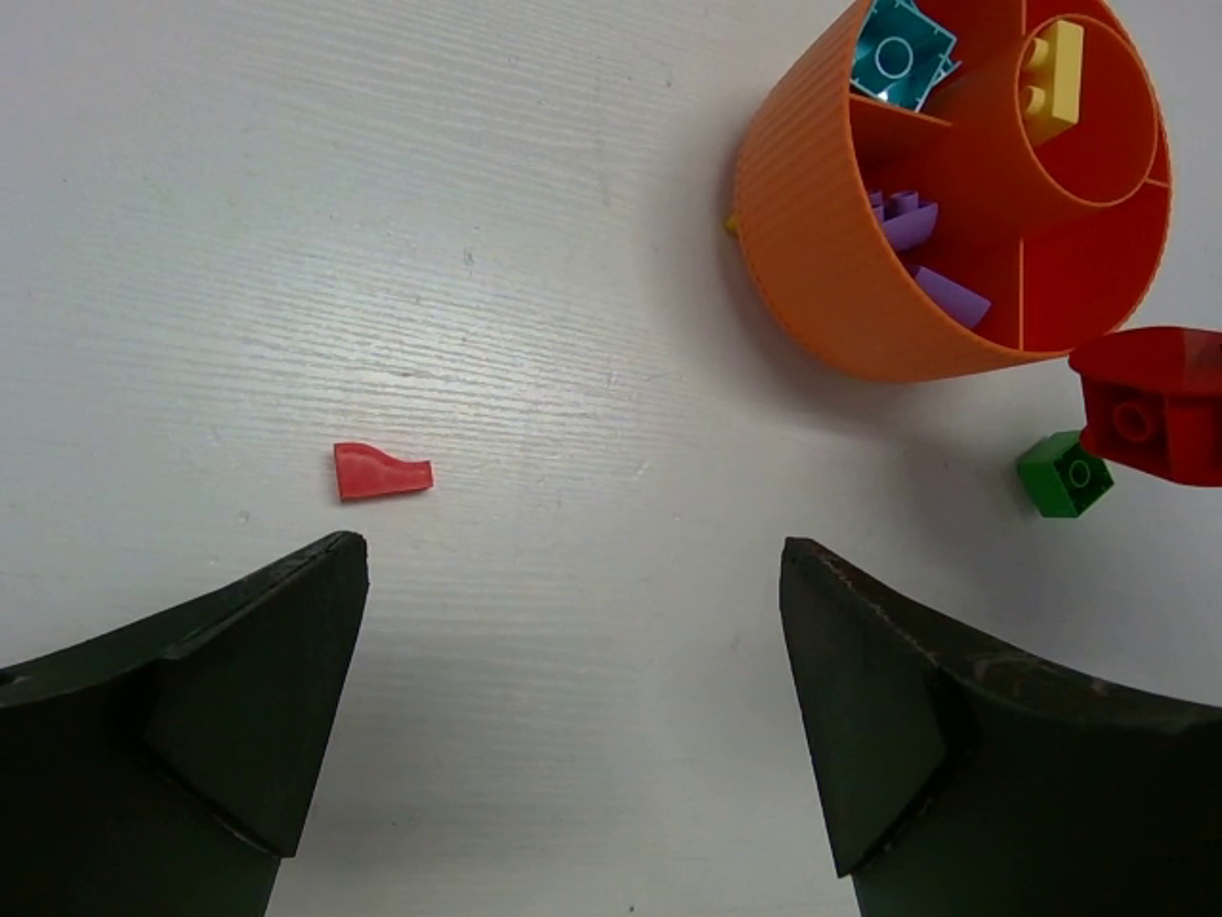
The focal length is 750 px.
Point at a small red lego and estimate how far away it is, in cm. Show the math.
Position in the image: (1152, 381)
Opposite edges: (1145, 329), (1145, 470)
Apparent span = 470 - 329 = 141 px
Actual span ≈ 4.5 cm
Distance = focal length · actual span / apparent span = 750 · 4.5 / 141 = 23.9 cm
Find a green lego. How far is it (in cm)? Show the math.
Position in the image: (1062, 476)
Opposite edges: (1035, 445), (1089, 507)
Apparent span = √((1089 - 1035)² + (507 - 445)²) = 82 px
Actual span ≈ 3.8 cm
Distance = focal length · actual span / apparent span = 750 · 3.8 / 82 = 34.8 cm
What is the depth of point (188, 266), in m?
0.256
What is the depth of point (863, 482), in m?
0.342
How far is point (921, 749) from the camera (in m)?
0.083
